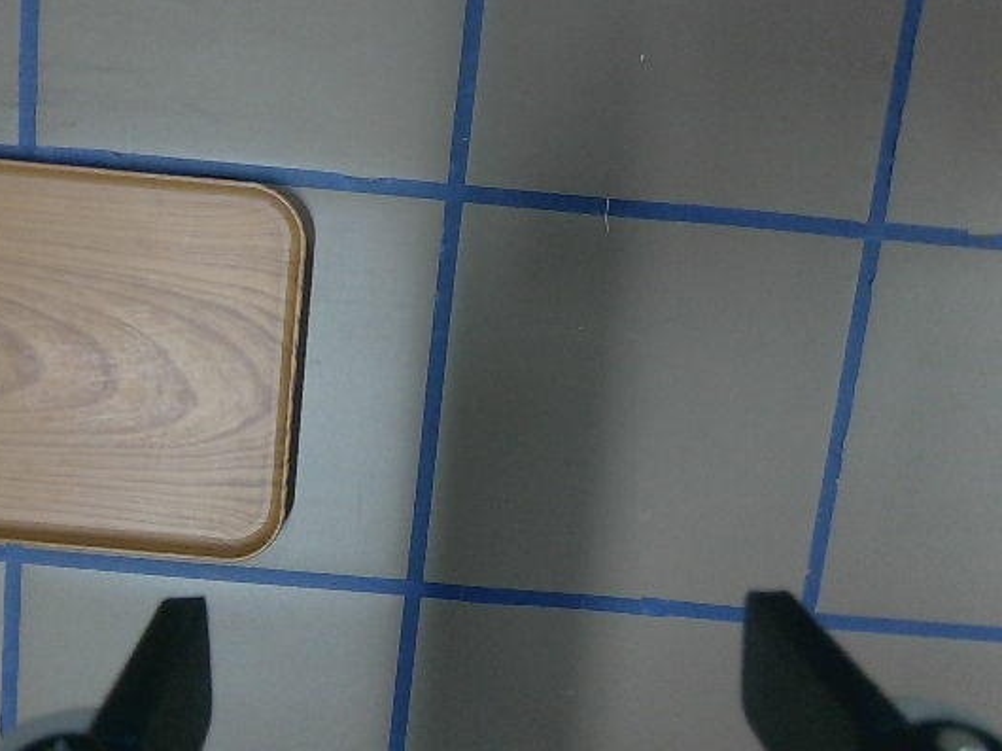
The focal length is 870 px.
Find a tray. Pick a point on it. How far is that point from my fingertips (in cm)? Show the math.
Where the fingertips would meet: at (469, 614), depth ≈ 16.0 cm
Tray: at (40, 347), depth ≈ 50.6 cm
Forward = object depth - fingertip depth = 50.6 - 16.0 = 34.6 cm
Right of the fingertips ≈ -22.3 cm
Down from the fingertips ≈ -2.9 cm
Total distance = sqrt(forward^2 + right^2 + down^2) = sqrt(34.6^2 + (-22.3)^2 + (-2.9)^2) = 41.3 cm
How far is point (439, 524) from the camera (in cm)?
52.5
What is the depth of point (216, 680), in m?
0.538
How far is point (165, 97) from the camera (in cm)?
48.8
